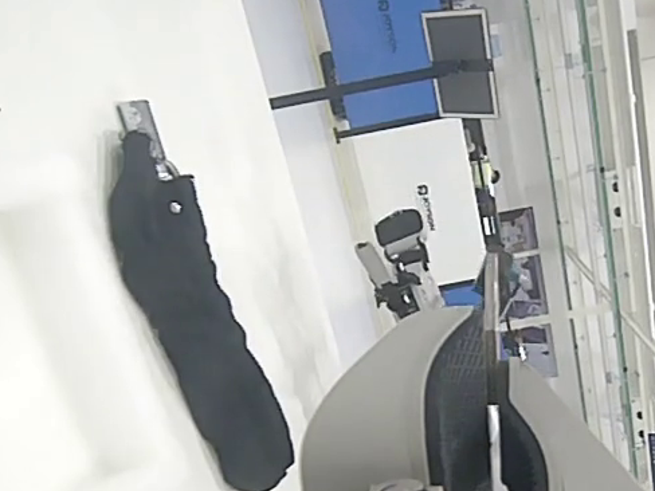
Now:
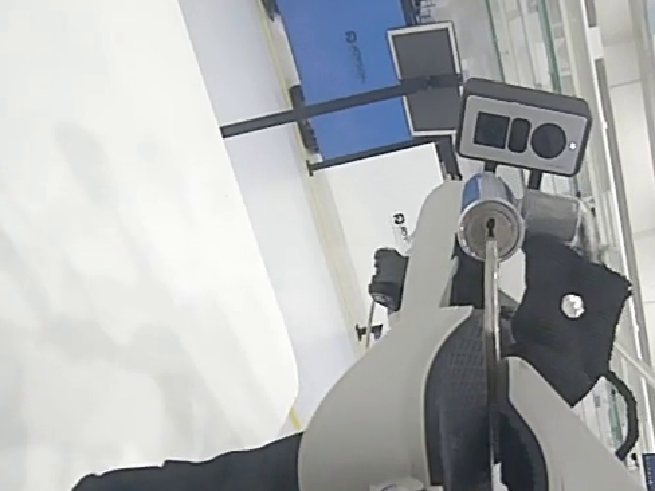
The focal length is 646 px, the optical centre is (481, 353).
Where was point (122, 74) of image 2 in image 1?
[217, 133]
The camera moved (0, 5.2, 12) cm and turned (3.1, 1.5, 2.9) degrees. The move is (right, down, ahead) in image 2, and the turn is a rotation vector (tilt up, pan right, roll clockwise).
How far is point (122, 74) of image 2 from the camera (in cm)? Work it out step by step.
Same point in image 1: (217, 133)
Lens distortion: too large to triangulate
Depth ~ 47.6 cm
